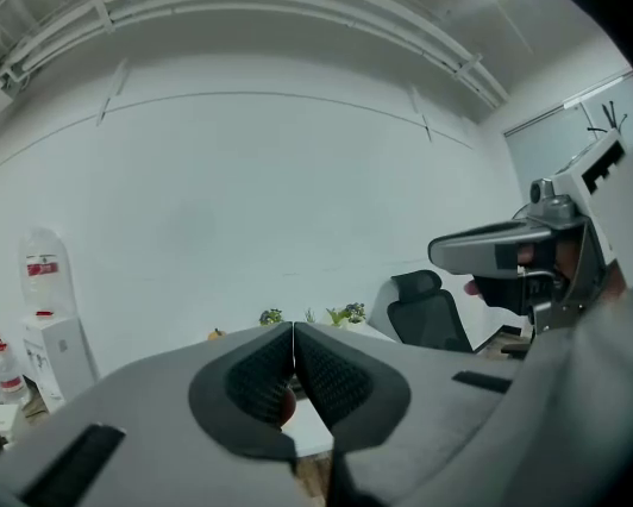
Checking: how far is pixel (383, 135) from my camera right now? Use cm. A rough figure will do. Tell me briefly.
Pixel (383, 135) sits 111 cm from the camera.
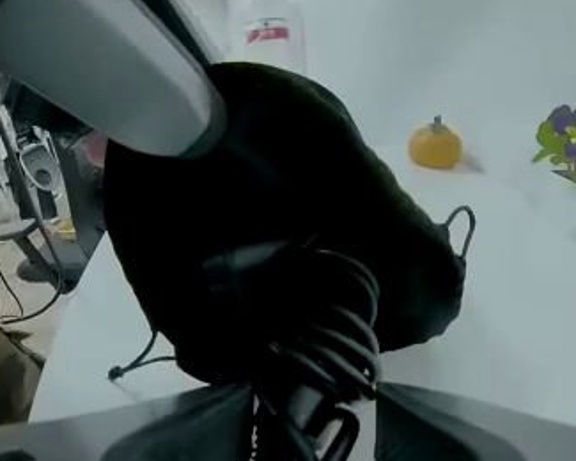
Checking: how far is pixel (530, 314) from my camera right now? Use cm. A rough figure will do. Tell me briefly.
Pixel (530, 314) sits 16 cm from the camera.
